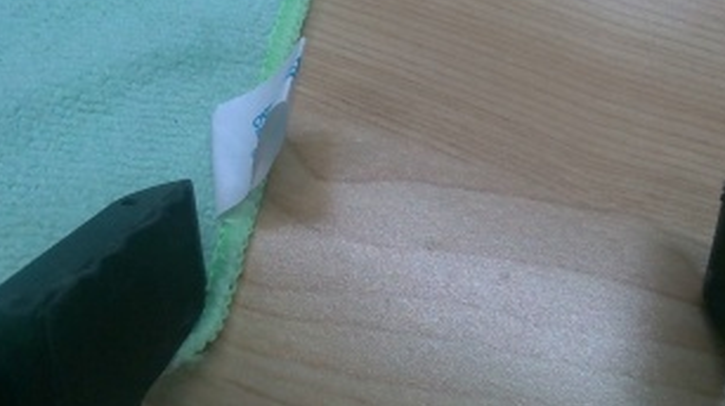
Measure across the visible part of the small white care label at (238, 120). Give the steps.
Actual size ~ 1.5 cm
Opposite edges: (213, 115), (285, 131)
Apparent size = sqrt((285 - 213)**2 + (131 - 115)**2) = 74 px
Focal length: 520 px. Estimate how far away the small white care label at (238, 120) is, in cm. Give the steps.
Depth = focal length * actual size / apparent size = 520 * 1.5 / 74 = 10.5 cm
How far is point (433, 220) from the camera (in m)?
0.105
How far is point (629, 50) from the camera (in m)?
0.125
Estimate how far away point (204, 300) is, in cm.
9.5
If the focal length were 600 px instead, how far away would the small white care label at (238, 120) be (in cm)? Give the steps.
Depth = focal length * actual size / apparent size = 600 * 1.5 / 74 = 12.2 cm
